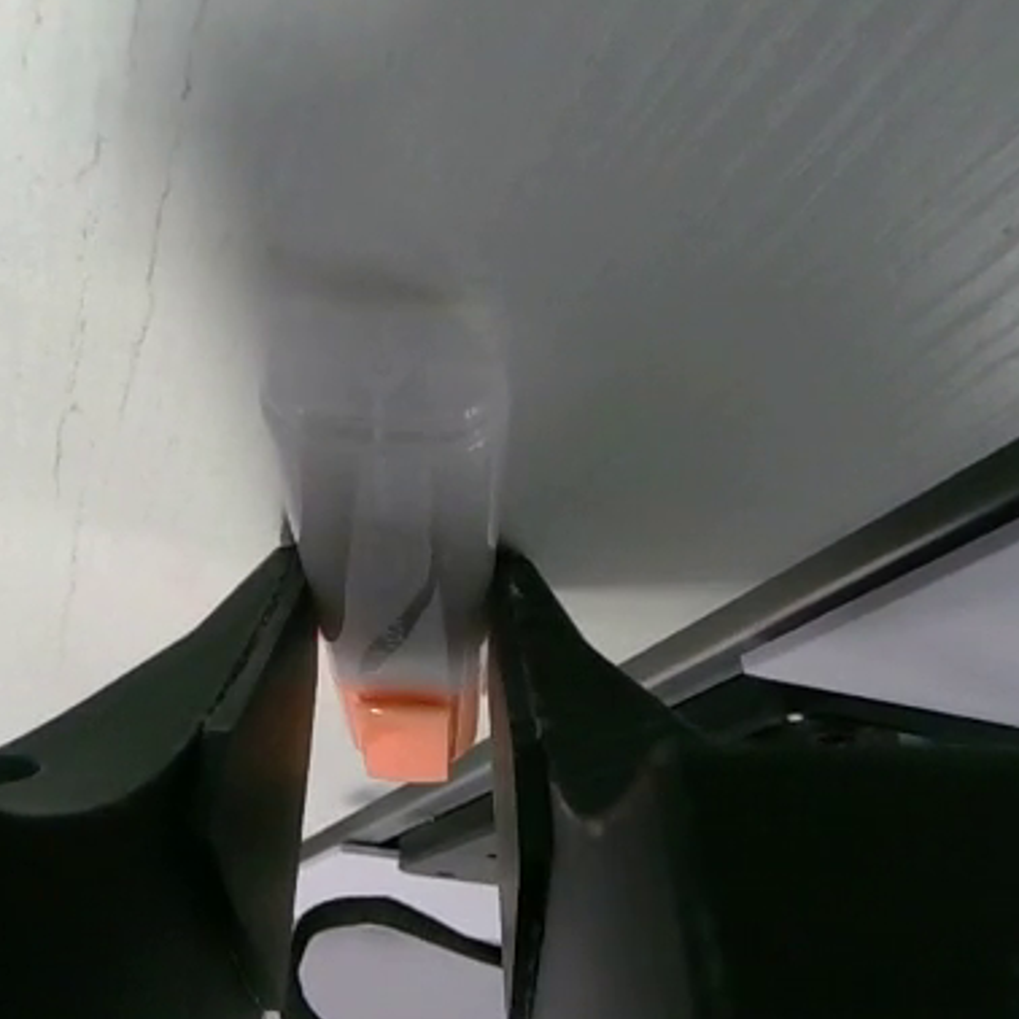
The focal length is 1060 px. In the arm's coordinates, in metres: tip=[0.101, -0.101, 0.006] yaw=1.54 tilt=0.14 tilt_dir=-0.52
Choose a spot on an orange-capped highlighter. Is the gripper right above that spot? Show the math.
Orange-capped highlighter: pixel (389, 610)
Going straight down, the gripper lands at: (405, 576)
Offset right in the image ≈ 0.000 m
Offset up in the image ≈ 0.013 m, ignoring height (the point only appears below the landing spot because of the viewpoint)
Image right, in the arm's axes = (cos(yaw), sin(yaw)) = (cos(1.54), sin(1.54)) = (0.031, 1.000)
Image up, in the arm's axes = (-sin(yaw), cos(yaw)) = (-1.000, 0.031)
Move = offset right × image right + offset up × image up = 0.000 × (0.031, 1.000) + 0.013 × (-1.000, 0.031) = (-0.013, 0.000) m
Goal = tip + move = (0.101, -0.101) + (-0.013, 0.000) = (0.088, -0.101) m
Distance to move = √((-0.013)² + 0.000²) = 0.013 m
Lined up (within 0.02 m)? 0.013 < 0.02, so yes
